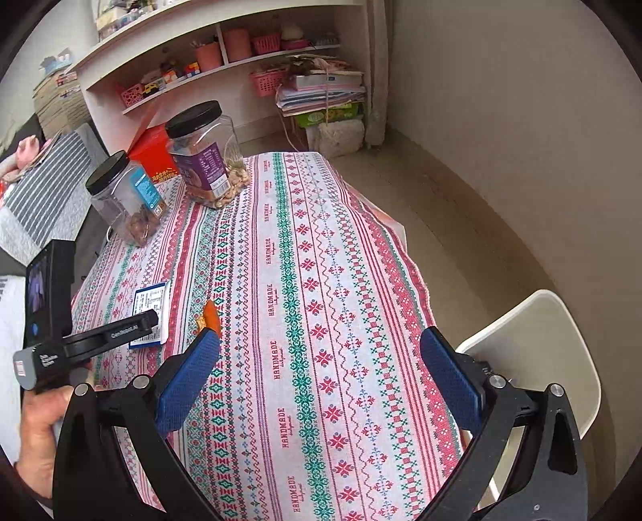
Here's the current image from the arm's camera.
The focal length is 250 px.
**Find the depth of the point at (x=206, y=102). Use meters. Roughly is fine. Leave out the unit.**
0.31

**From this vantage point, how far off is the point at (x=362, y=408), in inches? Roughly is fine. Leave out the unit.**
8

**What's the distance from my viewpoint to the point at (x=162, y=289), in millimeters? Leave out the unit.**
286

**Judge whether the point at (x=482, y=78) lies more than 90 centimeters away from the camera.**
No.

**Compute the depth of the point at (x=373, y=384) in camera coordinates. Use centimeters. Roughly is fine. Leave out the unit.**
22

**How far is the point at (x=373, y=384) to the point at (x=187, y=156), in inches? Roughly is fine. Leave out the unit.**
15

